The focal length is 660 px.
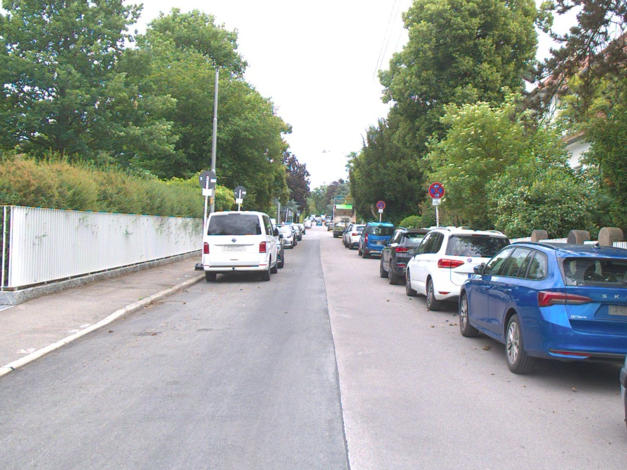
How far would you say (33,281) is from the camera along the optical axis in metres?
13.0

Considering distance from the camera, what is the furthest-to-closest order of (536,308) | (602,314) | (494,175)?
(494,175) > (536,308) > (602,314)

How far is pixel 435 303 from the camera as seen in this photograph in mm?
13322

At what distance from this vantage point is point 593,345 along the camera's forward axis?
6.58 meters

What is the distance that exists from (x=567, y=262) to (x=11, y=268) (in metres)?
10.3

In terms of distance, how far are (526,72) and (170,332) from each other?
9.86 meters

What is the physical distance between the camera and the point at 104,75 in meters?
27.3

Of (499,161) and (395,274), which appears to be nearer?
(395,274)

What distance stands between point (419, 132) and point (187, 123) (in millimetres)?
14612

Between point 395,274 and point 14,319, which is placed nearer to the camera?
point 14,319

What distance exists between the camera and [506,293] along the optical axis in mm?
8225

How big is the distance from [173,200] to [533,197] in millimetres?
13089

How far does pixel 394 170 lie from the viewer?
185 ft

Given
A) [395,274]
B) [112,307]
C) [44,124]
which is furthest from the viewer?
[44,124]

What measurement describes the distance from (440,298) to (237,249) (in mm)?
7473

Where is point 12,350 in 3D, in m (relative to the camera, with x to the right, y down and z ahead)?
(-3.81, 1.40, 8.62)

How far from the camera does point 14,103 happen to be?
27.7 meters

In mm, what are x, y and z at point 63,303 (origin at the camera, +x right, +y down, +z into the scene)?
(-4651, 1216, 12628)

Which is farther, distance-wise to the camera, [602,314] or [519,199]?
[519,199]

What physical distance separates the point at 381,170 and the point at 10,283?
4596 centimetres

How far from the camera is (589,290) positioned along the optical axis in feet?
21.9

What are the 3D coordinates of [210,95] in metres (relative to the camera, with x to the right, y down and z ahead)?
(-5.68, -7.34, 36.77)

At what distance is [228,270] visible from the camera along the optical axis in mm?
18770
